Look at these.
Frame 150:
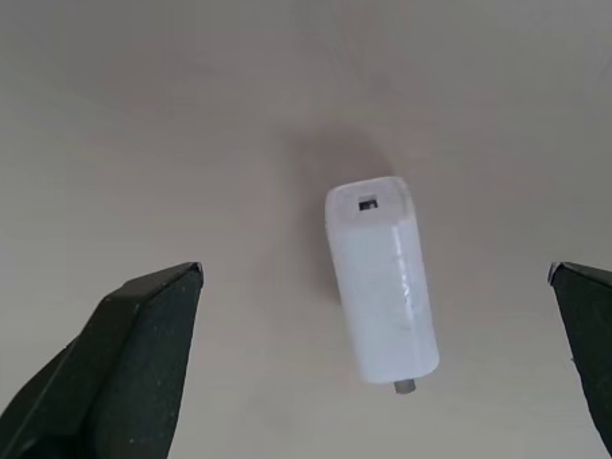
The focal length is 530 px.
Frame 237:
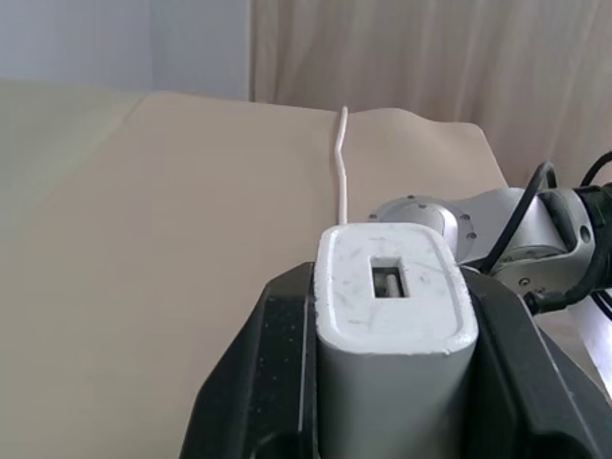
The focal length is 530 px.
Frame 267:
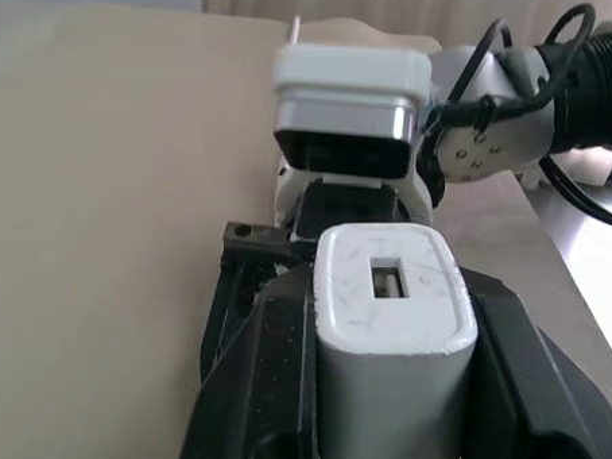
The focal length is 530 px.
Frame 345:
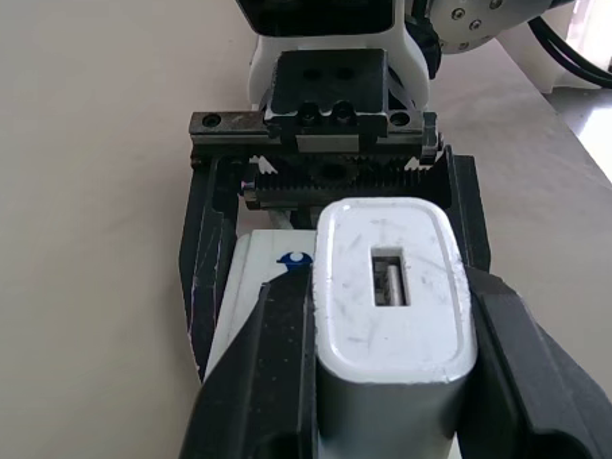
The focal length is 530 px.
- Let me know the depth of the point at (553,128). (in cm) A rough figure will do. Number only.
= 27
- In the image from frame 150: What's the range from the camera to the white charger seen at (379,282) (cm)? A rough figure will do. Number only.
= 14
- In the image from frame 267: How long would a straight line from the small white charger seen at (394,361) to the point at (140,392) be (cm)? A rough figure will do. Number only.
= 16
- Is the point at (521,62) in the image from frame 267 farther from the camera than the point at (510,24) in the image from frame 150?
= yes
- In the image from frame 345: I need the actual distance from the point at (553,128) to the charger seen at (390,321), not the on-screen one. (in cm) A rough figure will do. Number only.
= 24
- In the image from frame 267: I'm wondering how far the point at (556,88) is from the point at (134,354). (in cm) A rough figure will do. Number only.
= 23
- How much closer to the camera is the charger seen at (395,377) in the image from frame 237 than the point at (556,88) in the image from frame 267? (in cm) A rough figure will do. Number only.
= 19
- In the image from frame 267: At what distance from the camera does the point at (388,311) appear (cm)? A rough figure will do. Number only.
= 7
